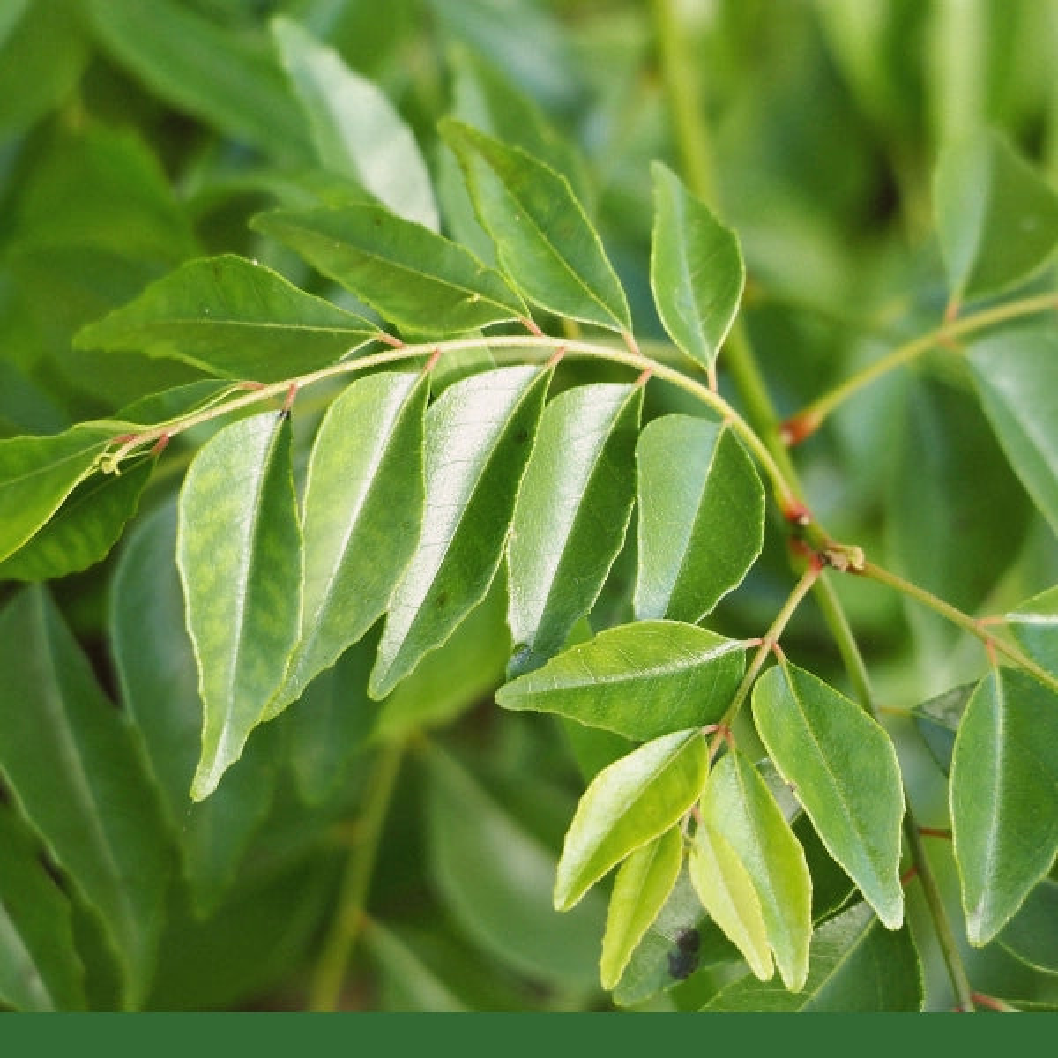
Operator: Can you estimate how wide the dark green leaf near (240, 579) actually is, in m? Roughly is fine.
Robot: 0.01 m
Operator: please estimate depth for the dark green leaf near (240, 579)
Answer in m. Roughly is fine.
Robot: 0.18 m
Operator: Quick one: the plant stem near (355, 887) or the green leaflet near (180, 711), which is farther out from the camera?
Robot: the plant stem
